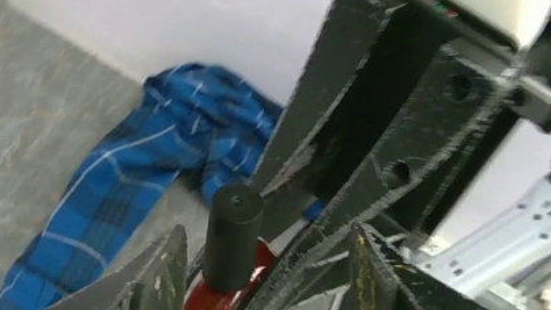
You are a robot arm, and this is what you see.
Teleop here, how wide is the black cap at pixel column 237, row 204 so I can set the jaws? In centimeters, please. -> 1.4 centimeters.
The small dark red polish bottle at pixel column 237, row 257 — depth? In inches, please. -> 6.0 inches.
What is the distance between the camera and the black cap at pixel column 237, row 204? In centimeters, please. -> 14.5 centimeters.
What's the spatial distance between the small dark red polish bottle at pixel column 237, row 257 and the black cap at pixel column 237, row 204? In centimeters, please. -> 1.7 centimeters.
